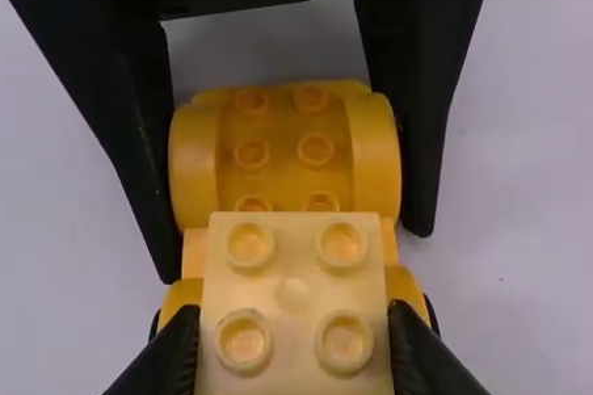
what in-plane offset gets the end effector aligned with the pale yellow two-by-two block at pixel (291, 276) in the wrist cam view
Roughly 0.0 cm left and 1.1 cm up.
